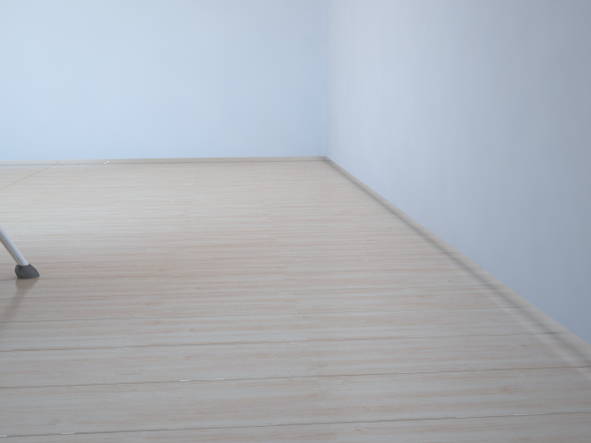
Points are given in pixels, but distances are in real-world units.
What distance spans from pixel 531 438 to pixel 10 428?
0.99m

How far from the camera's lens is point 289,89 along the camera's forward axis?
6769 millimetres

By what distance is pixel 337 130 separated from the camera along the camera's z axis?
241 inches

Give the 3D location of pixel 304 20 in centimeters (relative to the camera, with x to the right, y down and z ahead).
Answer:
(8, -171, 668)

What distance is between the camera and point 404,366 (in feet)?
6.12

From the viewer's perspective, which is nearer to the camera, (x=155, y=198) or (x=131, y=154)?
(x=155, y=198)

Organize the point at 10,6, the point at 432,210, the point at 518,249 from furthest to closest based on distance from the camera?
the point at 10,6 → the point at 432,210 → the point at 518,249

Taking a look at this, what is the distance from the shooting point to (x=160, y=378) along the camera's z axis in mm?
1800

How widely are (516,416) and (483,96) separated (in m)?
1.29

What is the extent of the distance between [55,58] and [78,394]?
5376mm

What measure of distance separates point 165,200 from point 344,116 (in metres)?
1.74

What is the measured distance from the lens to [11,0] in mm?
6453

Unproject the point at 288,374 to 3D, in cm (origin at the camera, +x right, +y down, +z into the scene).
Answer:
(-2, 35, 182)

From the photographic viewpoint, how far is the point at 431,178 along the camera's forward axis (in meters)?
3.30

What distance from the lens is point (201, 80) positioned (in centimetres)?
669

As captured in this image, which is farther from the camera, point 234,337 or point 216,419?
point 234,337

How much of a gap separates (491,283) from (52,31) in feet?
16.6

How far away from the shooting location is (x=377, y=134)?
447 cm

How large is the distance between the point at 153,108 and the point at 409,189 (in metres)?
3.56

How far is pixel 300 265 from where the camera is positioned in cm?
290

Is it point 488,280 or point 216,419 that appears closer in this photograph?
point 216,419

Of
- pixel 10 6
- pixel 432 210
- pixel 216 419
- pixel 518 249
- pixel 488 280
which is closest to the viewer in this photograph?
pixel 216 419

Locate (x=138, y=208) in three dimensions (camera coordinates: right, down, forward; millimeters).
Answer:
(-842, -68, 4253)
